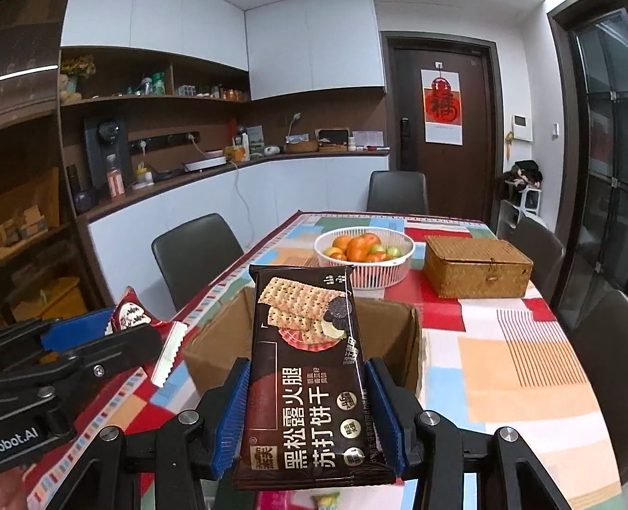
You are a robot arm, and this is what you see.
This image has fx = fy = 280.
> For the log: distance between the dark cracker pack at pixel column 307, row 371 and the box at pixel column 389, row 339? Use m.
0.26
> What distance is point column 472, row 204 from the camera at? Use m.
2.25
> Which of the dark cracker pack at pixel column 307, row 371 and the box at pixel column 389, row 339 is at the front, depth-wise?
dark cracker pack
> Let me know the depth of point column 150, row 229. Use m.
1.07
